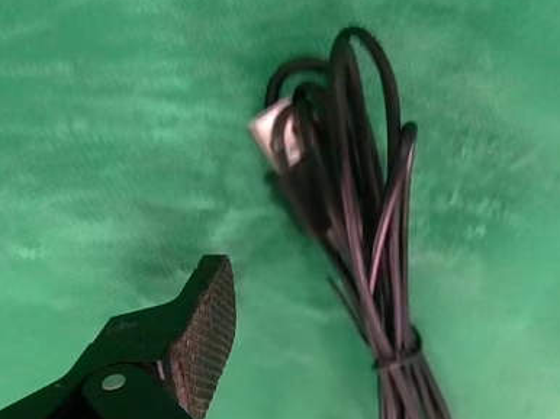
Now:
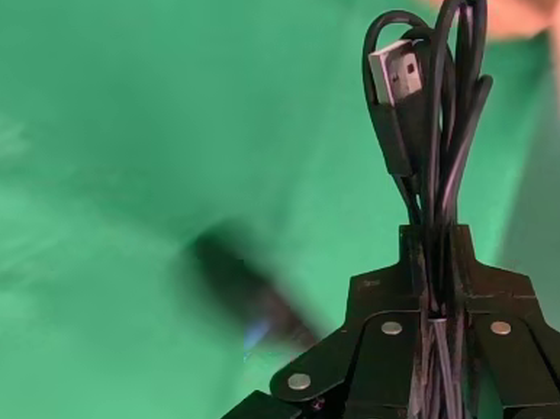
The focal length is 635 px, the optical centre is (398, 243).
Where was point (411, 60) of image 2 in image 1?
moved
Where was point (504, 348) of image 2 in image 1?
on the gripper
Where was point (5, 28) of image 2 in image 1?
out of view
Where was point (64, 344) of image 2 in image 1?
[530, 318]
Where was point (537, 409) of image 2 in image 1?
on the gripper
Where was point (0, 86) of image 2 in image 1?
out of view
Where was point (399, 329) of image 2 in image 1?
on the gripper
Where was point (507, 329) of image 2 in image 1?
on the gripper
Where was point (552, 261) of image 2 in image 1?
out of view
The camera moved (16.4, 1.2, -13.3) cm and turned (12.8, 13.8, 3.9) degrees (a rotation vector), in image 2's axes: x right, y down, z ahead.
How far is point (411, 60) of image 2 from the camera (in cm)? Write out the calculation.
Match in image 1: it moved, so can't triangulate
Depth by eye ~ 14.2 cm
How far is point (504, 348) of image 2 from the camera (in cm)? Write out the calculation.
Match in image 1: it moves with the camera, so can't triangulate
Depth by eye ~ 10.8 cm
